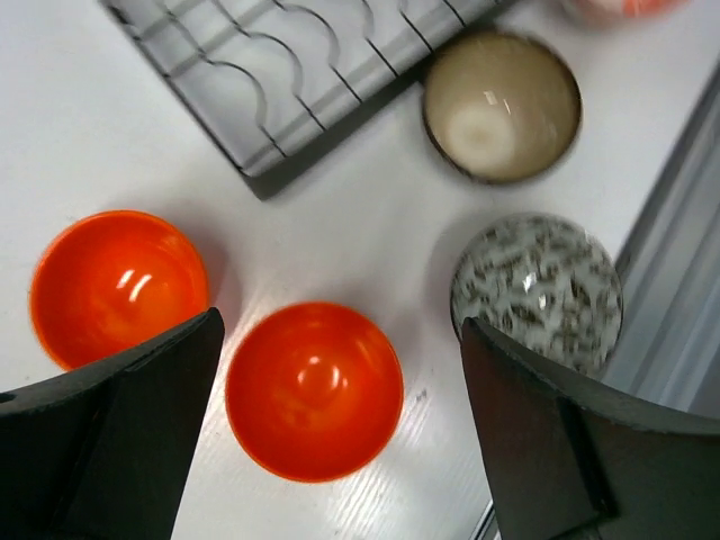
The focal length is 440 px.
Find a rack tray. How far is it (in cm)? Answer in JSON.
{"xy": [278, 78], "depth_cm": 34.0}
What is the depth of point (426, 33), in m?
0.345
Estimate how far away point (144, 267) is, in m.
0.310
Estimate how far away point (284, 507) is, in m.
0.323
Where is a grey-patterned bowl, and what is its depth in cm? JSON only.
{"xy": [533, 275], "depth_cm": 33.5}
